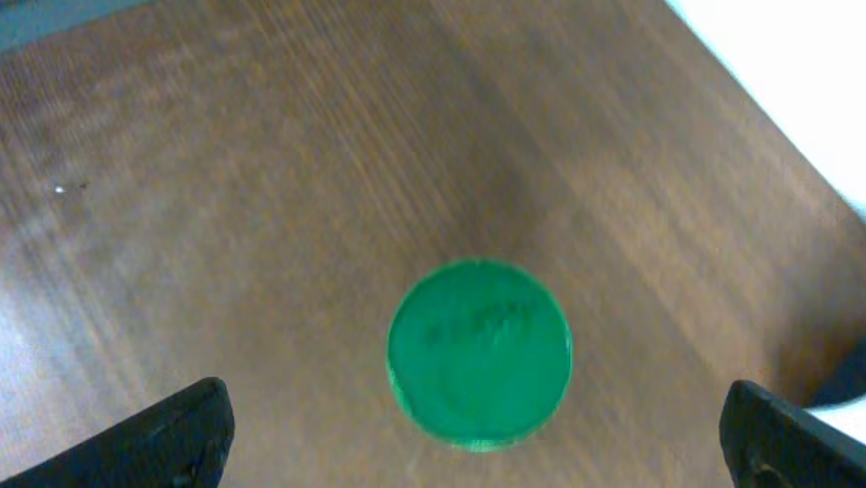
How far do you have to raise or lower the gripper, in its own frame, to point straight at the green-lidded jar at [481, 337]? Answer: 1.4 in down
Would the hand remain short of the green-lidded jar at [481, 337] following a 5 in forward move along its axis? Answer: No
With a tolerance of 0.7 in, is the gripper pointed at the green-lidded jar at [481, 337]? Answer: No
